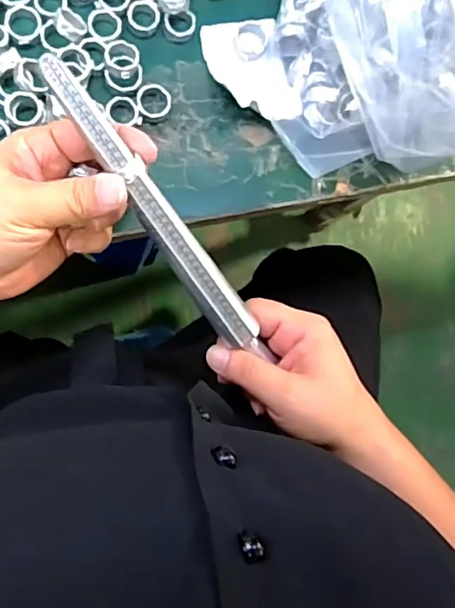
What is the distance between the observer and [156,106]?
0.342 meters

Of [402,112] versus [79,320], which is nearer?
[402,112]

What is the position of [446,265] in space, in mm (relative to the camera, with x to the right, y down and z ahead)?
(464, -80, 1246)

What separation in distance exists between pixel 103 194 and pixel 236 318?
105mm

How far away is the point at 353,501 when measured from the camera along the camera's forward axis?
231mm

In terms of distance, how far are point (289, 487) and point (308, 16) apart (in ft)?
0.946

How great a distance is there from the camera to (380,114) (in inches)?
12.49

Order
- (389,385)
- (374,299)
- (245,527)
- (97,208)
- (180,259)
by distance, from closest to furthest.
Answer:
(245,527)
(97,208)
(180,259)
(374,299)
(389,385)

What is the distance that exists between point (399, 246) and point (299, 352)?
95.2 centimetres

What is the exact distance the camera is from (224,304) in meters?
0.299

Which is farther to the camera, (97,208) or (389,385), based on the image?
(389,385)

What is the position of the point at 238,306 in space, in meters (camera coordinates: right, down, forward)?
(0.004, 0.002, 0.306)

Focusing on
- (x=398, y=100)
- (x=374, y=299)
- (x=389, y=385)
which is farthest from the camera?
(x=389, y=385)

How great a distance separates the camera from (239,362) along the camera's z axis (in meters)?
0.314

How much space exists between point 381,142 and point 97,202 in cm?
17.5

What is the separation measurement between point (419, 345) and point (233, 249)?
46.0 centimetres

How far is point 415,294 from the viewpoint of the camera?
121.1 cm

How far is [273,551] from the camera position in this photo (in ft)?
0.623

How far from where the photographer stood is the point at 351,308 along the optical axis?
60.5 centimetres

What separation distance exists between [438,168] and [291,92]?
0.116 m

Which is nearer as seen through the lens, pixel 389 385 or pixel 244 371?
pixel 244 371

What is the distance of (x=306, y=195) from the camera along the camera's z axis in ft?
1.191

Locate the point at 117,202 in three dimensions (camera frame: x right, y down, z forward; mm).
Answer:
(-54, -48, 247)
